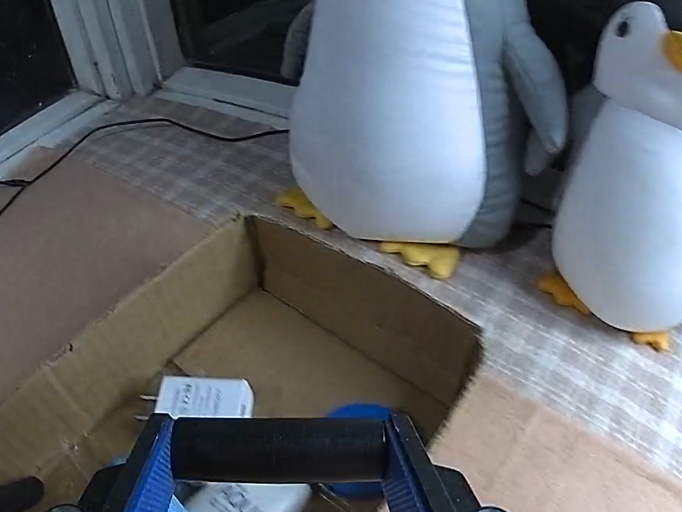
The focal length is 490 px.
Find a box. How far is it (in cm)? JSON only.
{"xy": [354, 297], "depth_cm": 26.9}
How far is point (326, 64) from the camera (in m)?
0.29
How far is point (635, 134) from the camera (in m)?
0.20
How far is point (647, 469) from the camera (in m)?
0.21
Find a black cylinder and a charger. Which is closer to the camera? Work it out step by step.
Black cylinder: pixel (275, 454), depth ≈ 11.2 cm
Charger: pixel (208, 399), depth ≈ 24.8 cm
Depths: 11.2 < 24.8
Closer to the camera: black cylinder
